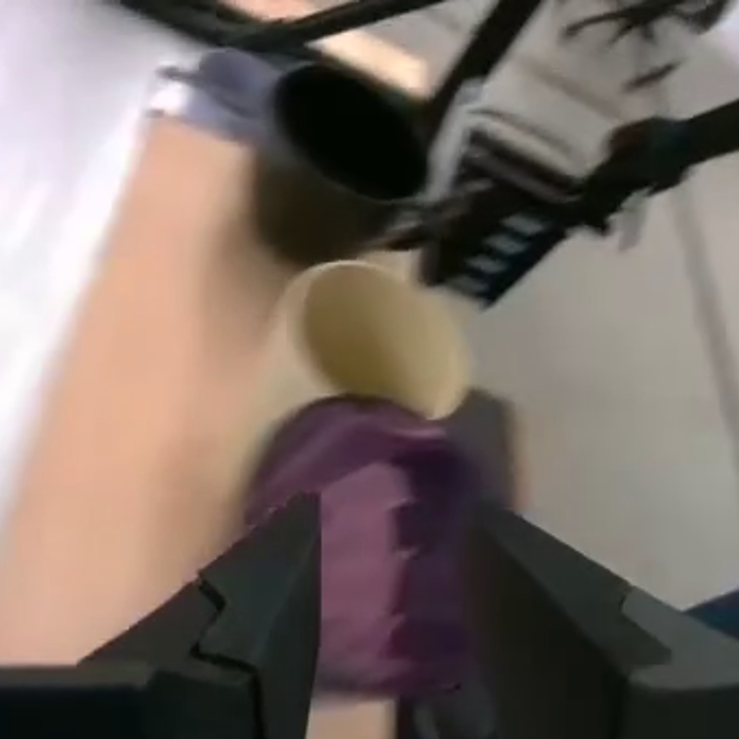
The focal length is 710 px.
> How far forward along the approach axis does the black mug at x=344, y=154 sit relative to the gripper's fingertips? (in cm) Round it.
41 centimeters
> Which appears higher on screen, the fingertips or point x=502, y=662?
The fingertips
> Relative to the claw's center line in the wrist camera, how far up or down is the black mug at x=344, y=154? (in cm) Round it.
Up 5 centimeters
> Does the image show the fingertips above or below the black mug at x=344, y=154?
Below
